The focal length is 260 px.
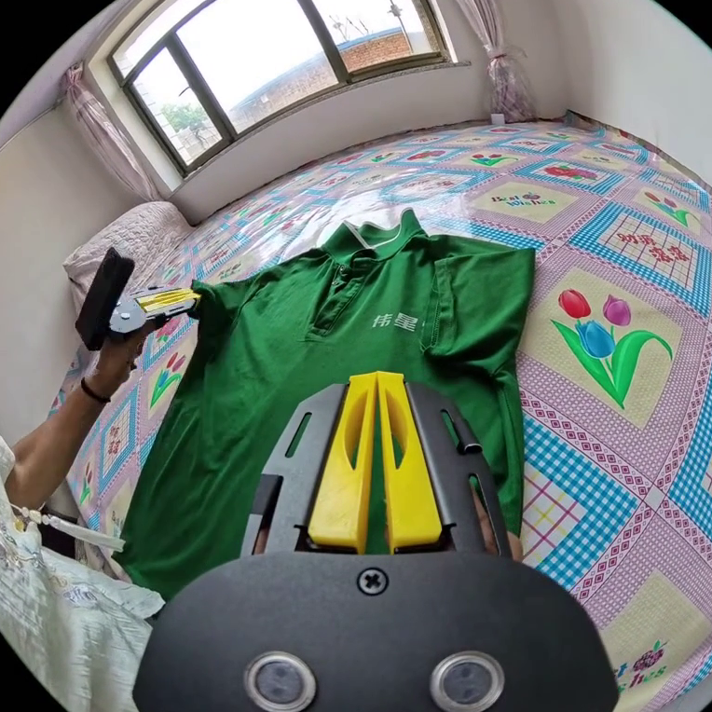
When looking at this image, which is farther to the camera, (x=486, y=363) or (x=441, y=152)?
(x=441, y=152)

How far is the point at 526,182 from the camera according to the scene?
1.662 feet

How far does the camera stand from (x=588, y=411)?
0.650 feet

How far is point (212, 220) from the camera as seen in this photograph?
1.734m

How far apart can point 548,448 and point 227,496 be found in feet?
1.333

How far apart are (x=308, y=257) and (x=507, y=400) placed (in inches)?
20.35

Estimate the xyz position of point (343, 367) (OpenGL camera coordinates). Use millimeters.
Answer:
(-16, -14, -325)

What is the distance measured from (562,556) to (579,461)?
92 millimetres

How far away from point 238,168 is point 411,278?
2.026 metres

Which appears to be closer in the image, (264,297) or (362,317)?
(362,317)

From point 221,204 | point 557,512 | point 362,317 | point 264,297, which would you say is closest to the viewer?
point 557,512

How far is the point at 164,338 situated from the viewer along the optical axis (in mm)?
749

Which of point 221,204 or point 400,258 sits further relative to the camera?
point 221,204

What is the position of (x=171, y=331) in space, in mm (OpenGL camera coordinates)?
(-607, 93, -751)

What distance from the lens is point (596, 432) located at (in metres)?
0.182

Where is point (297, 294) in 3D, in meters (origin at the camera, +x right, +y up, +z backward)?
(-0.115, 0.120, -0.505)

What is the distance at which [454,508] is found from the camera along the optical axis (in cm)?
5.9

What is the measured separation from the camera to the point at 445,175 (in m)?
0.671

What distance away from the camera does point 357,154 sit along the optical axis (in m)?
1.272

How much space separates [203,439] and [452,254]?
513 mm

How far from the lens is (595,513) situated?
14.2cm

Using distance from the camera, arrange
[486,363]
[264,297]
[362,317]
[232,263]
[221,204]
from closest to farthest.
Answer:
1. [486,363]
2. [362,317]
3. [264,297]
4. [232,263]
5. [221,204]

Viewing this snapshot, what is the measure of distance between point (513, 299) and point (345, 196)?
74.2 cm
